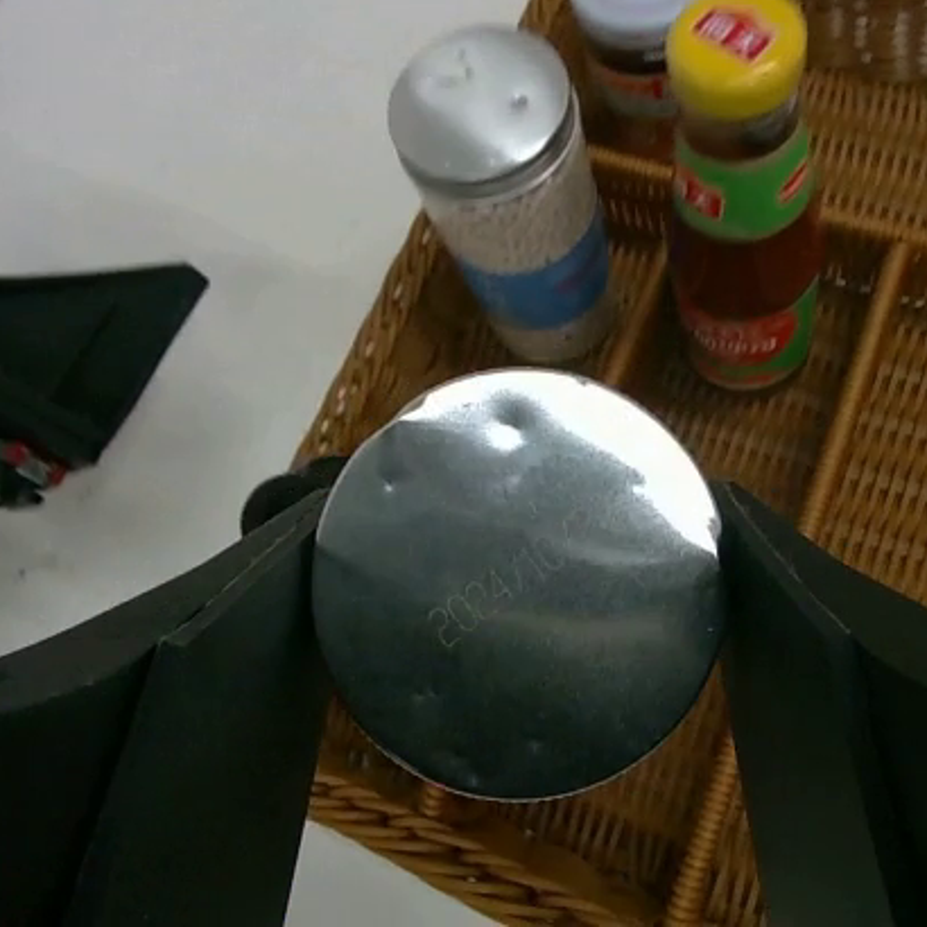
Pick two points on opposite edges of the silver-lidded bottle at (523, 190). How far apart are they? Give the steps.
Physical size ≈ 5.5 cm
Opposite edges: (439, 232), (587, 159)
Apparent size = √((587 − 439)² + (232 − 159)²) = 165 px
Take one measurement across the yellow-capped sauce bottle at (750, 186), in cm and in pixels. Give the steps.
Physical size ≈ 4.0 cm
Opposite edges: (674, 188), (814, 186)
Apparent size = √((814 − 674)² + (188 − 186)²) = 140 px
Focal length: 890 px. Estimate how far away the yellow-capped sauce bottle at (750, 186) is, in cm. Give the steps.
Distance from the camera = focal length × physical size / apparent size = 890 × 4.0 / 140 = 25.4 cm
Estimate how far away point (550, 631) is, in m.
0.12
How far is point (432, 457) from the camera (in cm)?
12.3
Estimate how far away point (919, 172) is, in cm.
39.8
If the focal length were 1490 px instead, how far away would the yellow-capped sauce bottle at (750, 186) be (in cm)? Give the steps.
Distance from the camera = focal length × physical size / apparent size = 1490 × 4.0 / 140 = 42.6 cm
